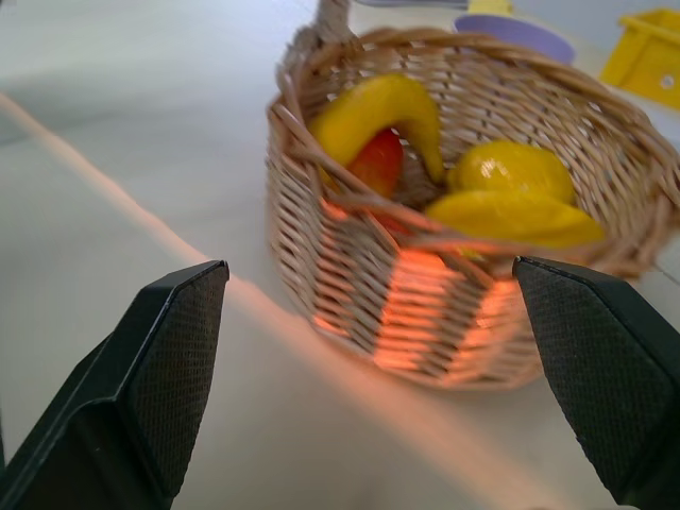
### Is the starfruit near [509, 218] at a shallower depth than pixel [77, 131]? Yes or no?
Yes

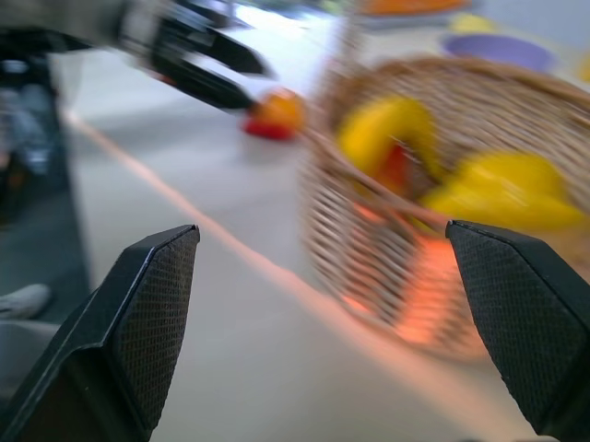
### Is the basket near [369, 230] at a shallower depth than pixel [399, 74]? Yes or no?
Yes

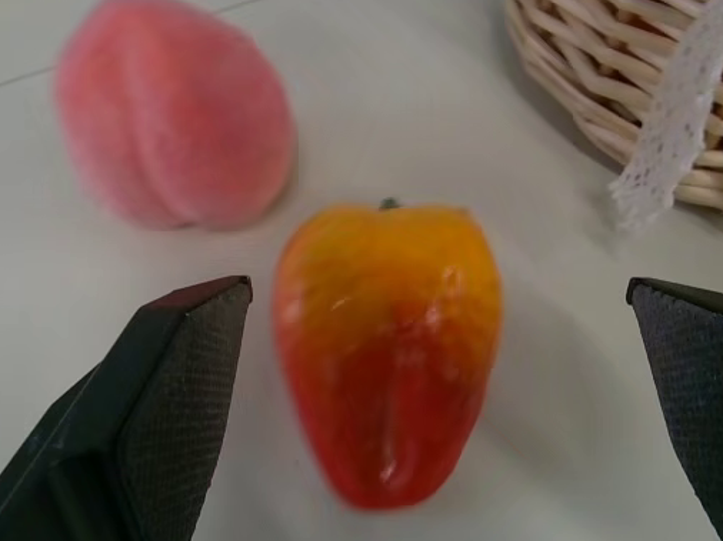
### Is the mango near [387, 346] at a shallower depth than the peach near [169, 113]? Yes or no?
Yes

